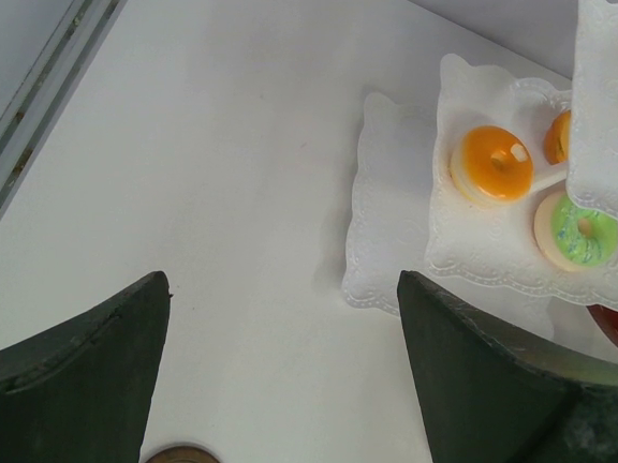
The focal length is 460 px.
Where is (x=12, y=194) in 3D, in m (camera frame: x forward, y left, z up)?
(0.419, 0.280, 0.035)

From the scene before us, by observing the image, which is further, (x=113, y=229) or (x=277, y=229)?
(x=277, y=229)

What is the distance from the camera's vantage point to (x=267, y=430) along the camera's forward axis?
43.0 cm

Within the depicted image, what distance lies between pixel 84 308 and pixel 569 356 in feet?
1.365

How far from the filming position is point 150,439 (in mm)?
401

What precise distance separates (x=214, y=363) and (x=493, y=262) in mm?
264

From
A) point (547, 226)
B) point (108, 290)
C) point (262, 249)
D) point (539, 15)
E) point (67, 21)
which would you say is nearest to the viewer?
point (547, 226)

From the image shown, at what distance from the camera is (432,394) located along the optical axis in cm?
11.7

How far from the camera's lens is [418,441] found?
1.526 feet

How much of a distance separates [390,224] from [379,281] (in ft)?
0.214

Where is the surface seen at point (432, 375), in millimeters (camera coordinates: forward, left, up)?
(116, -31, -36)

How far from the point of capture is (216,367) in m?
0.430

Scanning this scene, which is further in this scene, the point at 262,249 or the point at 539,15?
the point at 539,15

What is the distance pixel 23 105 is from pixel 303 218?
32.6 cm

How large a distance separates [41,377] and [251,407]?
0.387 metres

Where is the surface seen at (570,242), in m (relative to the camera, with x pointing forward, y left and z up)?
(0.377, -0.209, -0.009)

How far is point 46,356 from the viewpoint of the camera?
8.0 centimetres

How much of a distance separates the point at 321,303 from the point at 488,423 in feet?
1.276

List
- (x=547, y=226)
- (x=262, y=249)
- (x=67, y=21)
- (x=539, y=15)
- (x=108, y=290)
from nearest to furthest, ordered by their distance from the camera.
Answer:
(x=547, y=226), (x=108, y=290), (x=262, y=249), (x=67, y=21), (x=539, y=15)

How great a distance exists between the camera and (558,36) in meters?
0.588

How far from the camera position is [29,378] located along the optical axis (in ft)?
0.224

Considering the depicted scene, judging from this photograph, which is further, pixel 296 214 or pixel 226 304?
pixel 296 214

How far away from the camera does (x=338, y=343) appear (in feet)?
1.532
